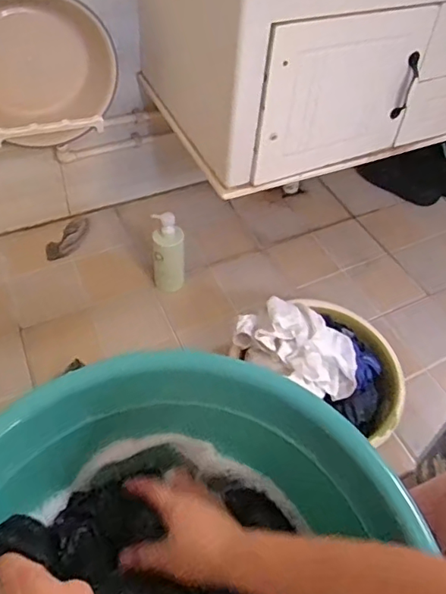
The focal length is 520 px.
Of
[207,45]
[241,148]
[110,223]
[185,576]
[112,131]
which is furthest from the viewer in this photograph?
[110,223]

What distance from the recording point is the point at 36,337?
118.6 cm

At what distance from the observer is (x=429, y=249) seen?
5.085ft

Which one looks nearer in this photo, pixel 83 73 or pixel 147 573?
pixel 147 573

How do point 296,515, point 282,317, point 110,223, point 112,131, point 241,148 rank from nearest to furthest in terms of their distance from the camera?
point 296,515 < point 241,148 < point 282,317 < point 112,131 < point 110,223

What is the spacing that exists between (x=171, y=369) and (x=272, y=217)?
39.63 inches

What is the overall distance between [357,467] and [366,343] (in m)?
0.59

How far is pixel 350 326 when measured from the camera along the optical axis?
1075 mm

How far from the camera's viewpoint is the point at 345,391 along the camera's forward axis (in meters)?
0.94

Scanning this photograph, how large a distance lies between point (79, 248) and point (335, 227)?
0.71 metres

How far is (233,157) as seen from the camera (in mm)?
864

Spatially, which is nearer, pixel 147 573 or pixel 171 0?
pixel 147 573

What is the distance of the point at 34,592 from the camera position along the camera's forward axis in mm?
445

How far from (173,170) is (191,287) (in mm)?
361

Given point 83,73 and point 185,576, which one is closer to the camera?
point 185,576

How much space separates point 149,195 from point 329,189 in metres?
0.53

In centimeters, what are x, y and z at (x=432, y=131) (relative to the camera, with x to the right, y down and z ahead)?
(45.1, -35.7, 106.9)

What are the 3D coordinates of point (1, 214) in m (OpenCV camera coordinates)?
(-0.555, -0.213, 1.303)

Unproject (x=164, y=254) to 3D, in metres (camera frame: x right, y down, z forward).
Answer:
(-0.131, -0.101, 1.169)

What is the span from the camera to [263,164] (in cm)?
89.7

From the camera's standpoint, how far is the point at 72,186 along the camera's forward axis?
1.35m

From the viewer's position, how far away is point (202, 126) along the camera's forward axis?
0.94 m

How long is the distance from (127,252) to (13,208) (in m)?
0.32
